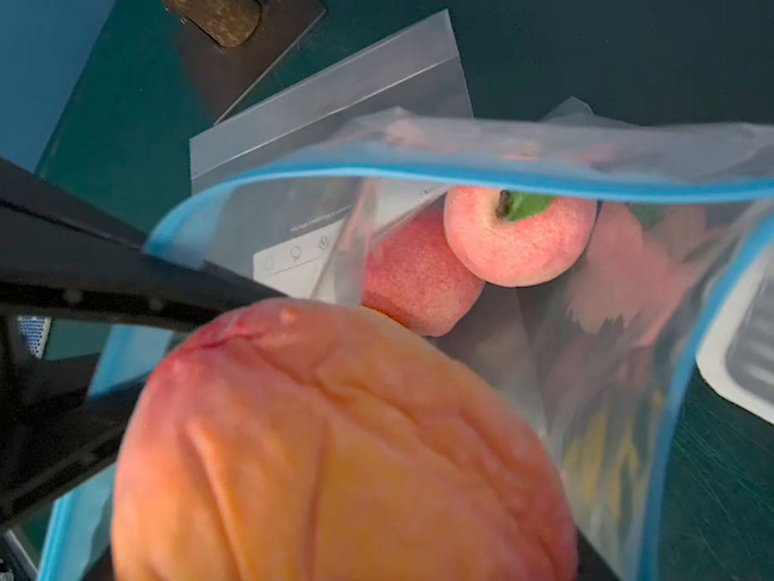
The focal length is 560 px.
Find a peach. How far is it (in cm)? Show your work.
Pixel: (339, 503)
Endpoints: (112, 532), (575, 532)
Size in pixels = 575 − 112 = 463 px
True size ≈ 6.2 cm
Depth = focal length × true size / size in pixels = 560 × 6.2 / 463 = 7.5 cm
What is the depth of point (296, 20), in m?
0.525
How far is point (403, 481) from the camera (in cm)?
7.0
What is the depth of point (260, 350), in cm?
8.0
